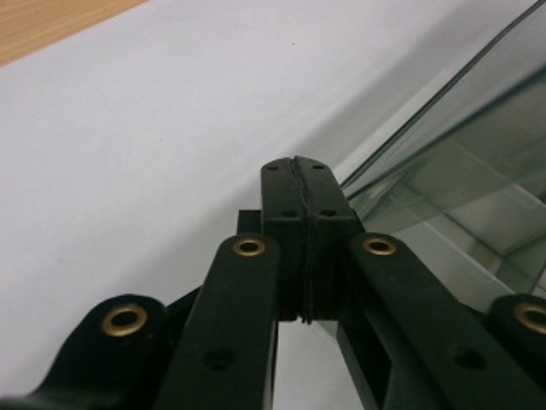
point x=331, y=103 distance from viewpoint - 0.231m.
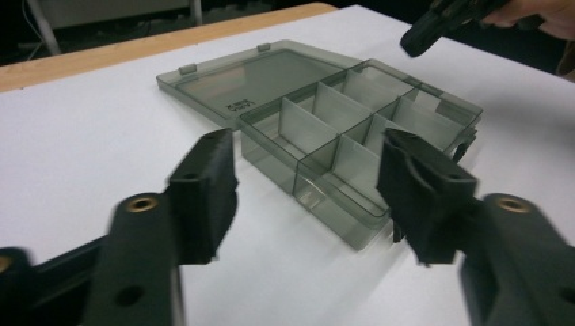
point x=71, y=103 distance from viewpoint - 0.278m.
